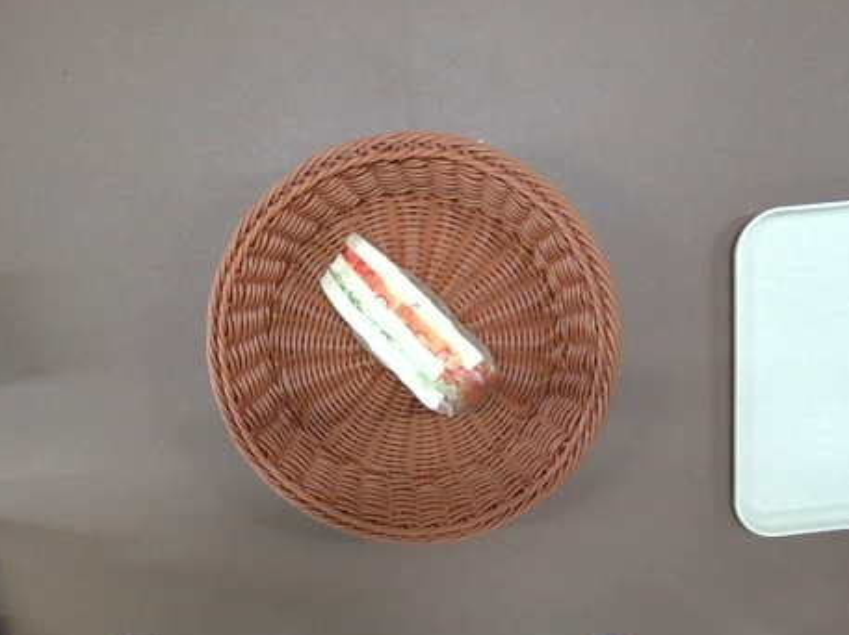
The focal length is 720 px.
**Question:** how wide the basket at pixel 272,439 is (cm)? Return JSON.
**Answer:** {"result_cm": 29.1}

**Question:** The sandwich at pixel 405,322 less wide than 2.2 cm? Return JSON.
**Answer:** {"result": false}

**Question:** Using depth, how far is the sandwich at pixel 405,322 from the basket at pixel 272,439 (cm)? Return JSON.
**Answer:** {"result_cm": 15.0}

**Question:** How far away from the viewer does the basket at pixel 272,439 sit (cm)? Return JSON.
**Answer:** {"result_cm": 54.3}

